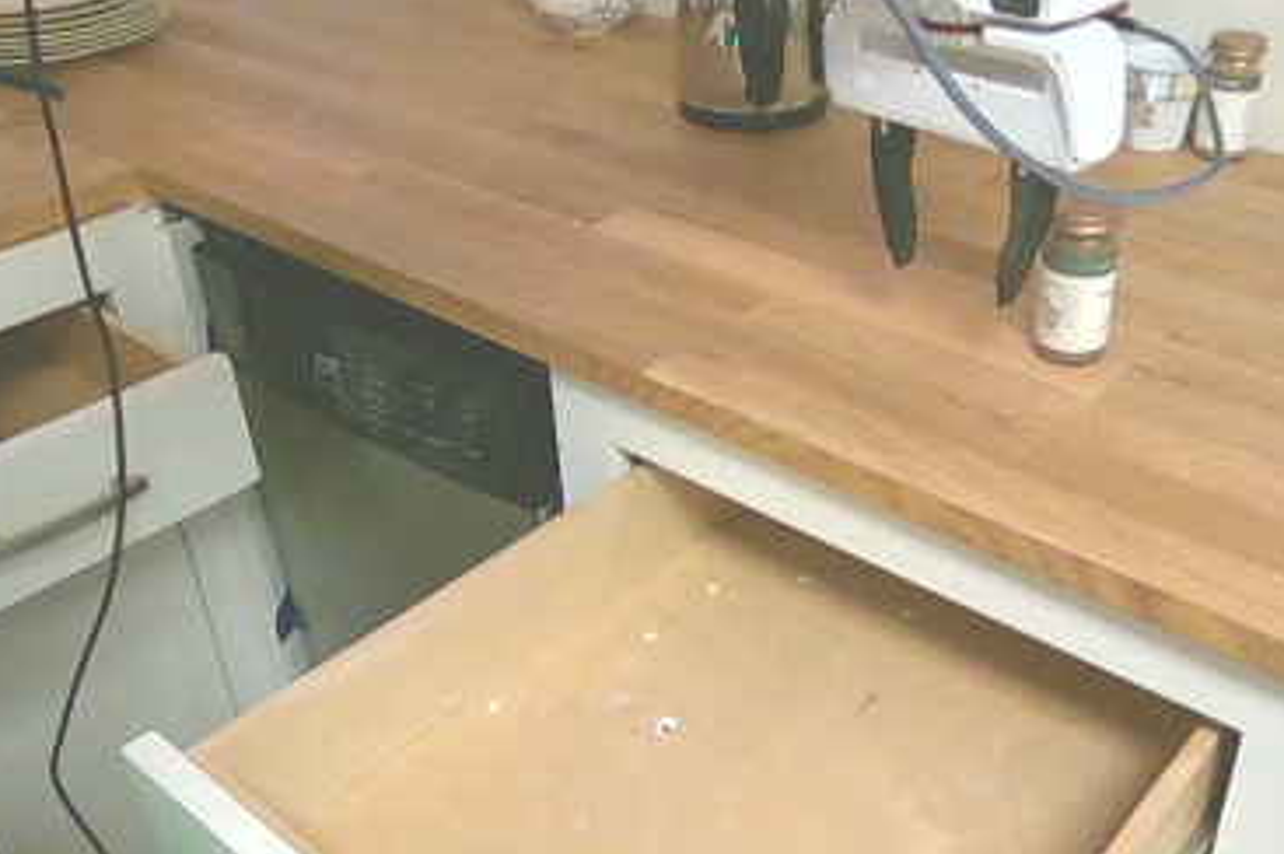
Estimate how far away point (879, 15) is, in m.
0.80
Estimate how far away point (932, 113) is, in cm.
79.7
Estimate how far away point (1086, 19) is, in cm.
71.5
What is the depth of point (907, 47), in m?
0.80
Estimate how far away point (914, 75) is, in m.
0.80
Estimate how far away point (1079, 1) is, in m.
0.69
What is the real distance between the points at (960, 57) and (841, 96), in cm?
10.1
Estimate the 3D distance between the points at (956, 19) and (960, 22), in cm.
0.3
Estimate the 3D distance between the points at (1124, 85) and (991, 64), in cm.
7.4
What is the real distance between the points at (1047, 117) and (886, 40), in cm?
12.4
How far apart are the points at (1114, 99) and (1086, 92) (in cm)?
2.4
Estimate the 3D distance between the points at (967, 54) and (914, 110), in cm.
5.3
